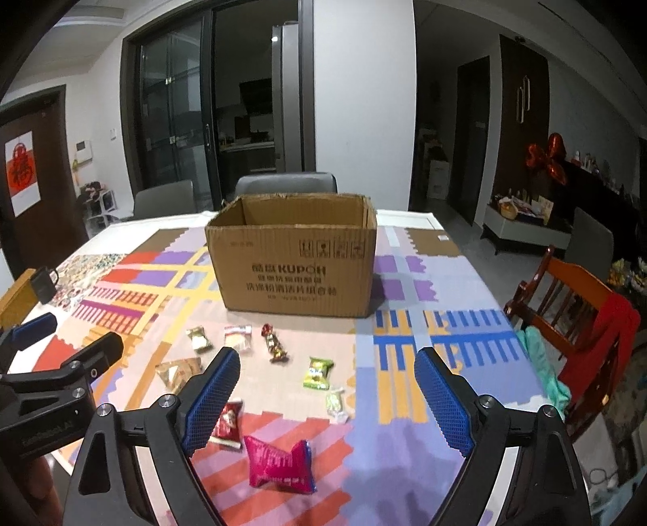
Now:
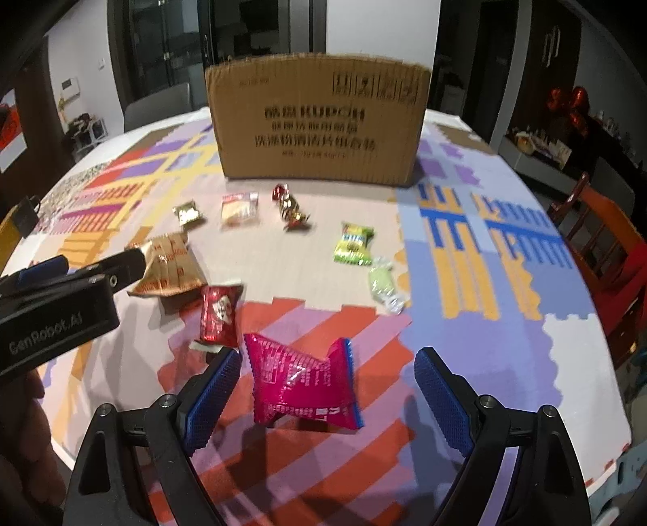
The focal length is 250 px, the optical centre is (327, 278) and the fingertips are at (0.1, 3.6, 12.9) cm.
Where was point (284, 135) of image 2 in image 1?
[267, 284]
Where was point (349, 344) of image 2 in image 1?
[307, 443]
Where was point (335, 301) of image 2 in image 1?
[302, 414]
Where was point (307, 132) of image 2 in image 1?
[284, 283]
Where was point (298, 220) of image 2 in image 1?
[279, 356]
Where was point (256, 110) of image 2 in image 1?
[245, 264]
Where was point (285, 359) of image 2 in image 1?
[267, 451]
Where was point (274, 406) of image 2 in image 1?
[261, 476]
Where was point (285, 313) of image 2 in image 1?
[269, 422]
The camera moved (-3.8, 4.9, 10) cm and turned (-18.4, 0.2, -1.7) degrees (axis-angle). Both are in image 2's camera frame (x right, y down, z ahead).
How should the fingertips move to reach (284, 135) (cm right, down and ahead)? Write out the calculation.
Same point in image 1: (267, 284)
Lens distortion: too large to triangulate
Estimated depth ≈ 23.4 cm
Right of the camera ≈ -4.6 cm
Down from the camera ≈ -15.4 cm
Offset = (right, down, depth) - fingertips = (-4.6, -15.4, 23.4) - (0.1, 3.6, 12.9) = (-4.7, -19.0, 10.5) cm
Is that point where the fingertips would close? no
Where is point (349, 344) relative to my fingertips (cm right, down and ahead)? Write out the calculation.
Same point in image 1: (307, 443)
Lens distortion: too large to triangulate
Estimated depth ≈ 14.6 cm
Right of the camera = (x - centre x) · depth / focal length = (349 - 327) · 14.6 / 250 = 1.3 cm
Down from the camera = (y - centre y) · depth / focal length = (344 - 278) · 14.6 / 250 = 3.9 cm
Offset = (right, down, depth) - fingertips = (1.3, 3.9, 14.6) - (0.1, 3.6, 12.9) = (1.2, 0.3, 1.7) cm
Is that point where the fingertips would close? no
